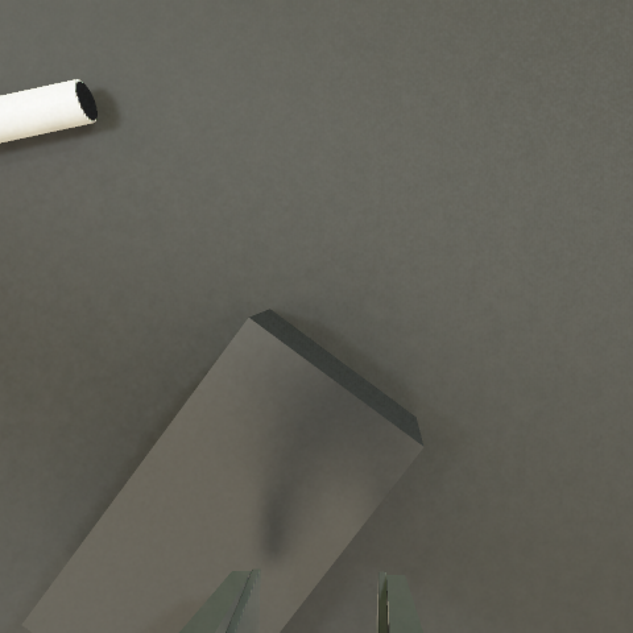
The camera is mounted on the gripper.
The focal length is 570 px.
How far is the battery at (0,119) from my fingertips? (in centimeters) I estimate 13.6 centimeters.
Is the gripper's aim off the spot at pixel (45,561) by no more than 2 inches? Nope
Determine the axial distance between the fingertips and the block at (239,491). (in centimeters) 1.4 centimeters or so.
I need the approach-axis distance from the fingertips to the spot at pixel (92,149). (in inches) Something like 1.5 inches.
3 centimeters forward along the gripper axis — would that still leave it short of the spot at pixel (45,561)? Yep
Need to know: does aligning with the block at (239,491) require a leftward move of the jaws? Yep
